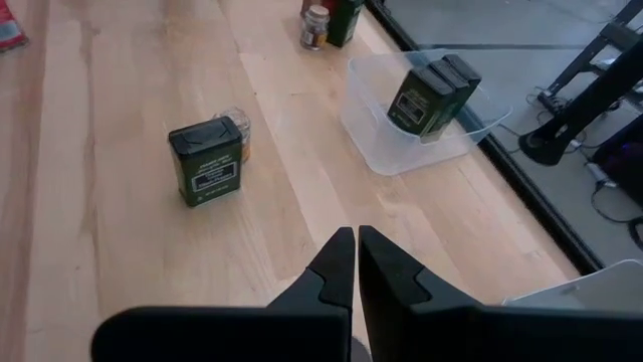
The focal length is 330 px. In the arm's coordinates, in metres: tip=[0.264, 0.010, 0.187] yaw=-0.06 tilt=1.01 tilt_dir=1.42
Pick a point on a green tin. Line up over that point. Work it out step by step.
Green tin: pixel (206, 142)
Going straight down, the gripper lands at: (299, 349)
Offset right in the image ~ -0.093 m
Offset up in the image ~ 0.141 m
Image right, in the arm's axes = (cos(yaw), sin(yaw)) = (cos(-0.06), sin(-0.06)) = (0.998, -0.060)
Image up, in the arm's axes = (-sin(yaw), cos(yaw)) = (0.060, 0.998)
Move = offset right * image right + offset up * image up = -0.093 * (0.998, -0.060) + 0.141 * (0.060, 0.998) = (-0.084, 0.146) m
Target = tip + move = (0.264, 0.010) + (-0.084, 0.146) = (0.180, 0.156) m
Length of the move = sqrt((-0.084)**2 + 0.146**2) = 0.168 m
Lined up before moving (within 0.02 m)? 0.168 >= 0.02, so no
